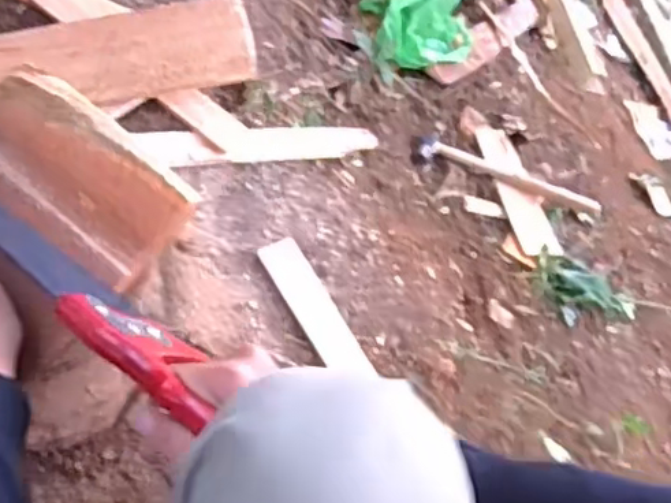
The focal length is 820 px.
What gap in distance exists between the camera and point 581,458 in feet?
2.999

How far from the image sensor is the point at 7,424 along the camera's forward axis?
45.8 cm

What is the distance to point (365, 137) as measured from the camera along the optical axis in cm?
93.6

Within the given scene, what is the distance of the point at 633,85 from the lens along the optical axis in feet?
4.562

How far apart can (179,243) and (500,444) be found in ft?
1.277

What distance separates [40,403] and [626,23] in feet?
4.120

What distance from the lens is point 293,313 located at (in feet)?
2.579

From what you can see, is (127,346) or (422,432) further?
(127,346)

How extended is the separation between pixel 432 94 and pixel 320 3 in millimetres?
201

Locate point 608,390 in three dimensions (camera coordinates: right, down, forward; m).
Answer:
(0.319, 0.161, 0.985)

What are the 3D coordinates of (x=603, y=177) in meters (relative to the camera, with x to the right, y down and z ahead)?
(0.374, -0.106, 1.161)

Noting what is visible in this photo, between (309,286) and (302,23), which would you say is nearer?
(309,286)

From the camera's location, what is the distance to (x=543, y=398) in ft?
3.041

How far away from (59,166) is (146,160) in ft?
0.217

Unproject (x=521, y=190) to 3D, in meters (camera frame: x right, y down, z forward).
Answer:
(0.241, -0.080, 1.072)

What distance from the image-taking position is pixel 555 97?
1226 mm

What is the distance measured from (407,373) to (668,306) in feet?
1.518

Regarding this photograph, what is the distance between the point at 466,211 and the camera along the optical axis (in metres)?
1.019

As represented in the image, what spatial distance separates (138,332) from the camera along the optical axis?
50.8 cm

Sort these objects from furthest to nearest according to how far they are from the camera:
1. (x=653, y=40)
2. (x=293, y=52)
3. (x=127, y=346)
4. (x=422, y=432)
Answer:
(x=653, y=40), (x=293, y=52), (x=127, y=346), (x=422, y=432)

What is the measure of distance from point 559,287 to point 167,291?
477 mm

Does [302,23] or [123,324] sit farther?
[302,23]

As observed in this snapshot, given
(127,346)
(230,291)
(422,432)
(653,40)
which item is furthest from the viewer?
(653,40)
